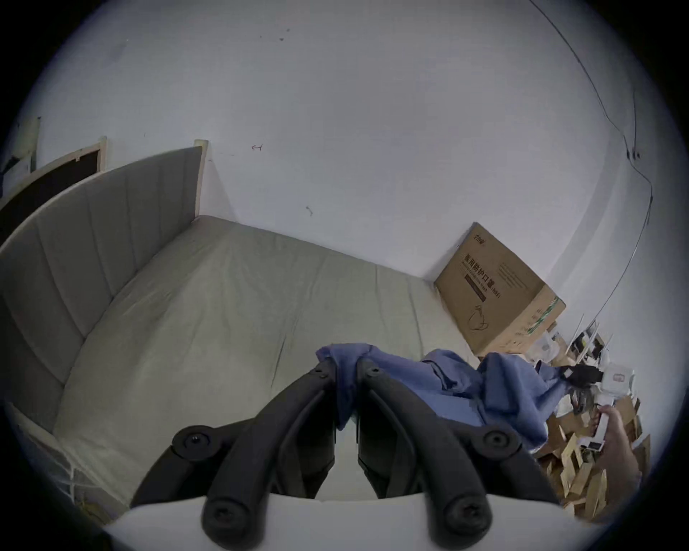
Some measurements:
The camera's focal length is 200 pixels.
Subtracting the depth of the spot at (292,300) from that of the spot at (382,234) gives 39 cm.
The spot at (395,333) sits 75 cm from the camera.
As far as I can tell, the spot at (223,398) is 35 cm from the camera.
As far as I can tell, the spot at (284,153) is 78 cm from the camera.
The segment joining the spot at (310,249) and the spot at (223,398) has a length of 77 cm.
The spot at (395,333) and the spot at (284,153) are 90 cm apart.
Straight-line distance, the spot at (292,300) to the spot at (178,358): 41 cm.
